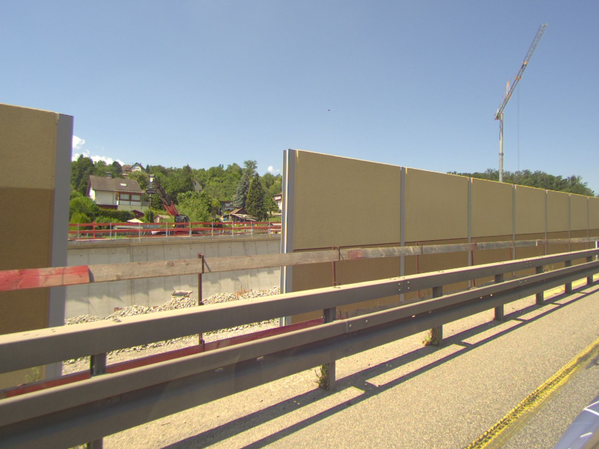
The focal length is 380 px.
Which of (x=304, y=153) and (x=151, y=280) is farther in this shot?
(x=151, y=280)

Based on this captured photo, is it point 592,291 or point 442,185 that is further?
point 442,185

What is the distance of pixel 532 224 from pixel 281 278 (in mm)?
17353

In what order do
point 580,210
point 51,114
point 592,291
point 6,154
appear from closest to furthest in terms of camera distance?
point 6,154 → point 51,114 → point 592,291 → point 580,210

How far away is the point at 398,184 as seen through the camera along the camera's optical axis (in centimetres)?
1270

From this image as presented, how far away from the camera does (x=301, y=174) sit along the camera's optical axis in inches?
387

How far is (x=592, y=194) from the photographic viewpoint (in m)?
29.7

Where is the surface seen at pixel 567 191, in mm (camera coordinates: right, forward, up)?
(17531, 25417, 2100)

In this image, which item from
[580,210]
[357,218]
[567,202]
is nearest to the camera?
[357,218]

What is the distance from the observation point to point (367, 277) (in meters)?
11.6

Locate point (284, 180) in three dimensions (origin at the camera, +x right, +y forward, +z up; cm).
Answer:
(-38, 973, 108)

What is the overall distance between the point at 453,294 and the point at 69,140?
13768mm

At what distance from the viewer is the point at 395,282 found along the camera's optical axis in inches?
492

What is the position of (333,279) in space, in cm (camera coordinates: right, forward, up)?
(95, 1056, -145)

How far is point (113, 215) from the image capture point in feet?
220

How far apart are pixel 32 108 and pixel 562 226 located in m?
27.8

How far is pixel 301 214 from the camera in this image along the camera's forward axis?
9.80 m

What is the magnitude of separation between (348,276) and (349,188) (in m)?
2.43

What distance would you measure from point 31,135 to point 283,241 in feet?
18.6

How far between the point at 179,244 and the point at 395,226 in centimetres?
2175

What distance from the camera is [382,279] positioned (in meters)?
12.0

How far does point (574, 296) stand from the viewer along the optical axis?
325 inches

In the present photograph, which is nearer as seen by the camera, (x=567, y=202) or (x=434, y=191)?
(x=434, y=191)
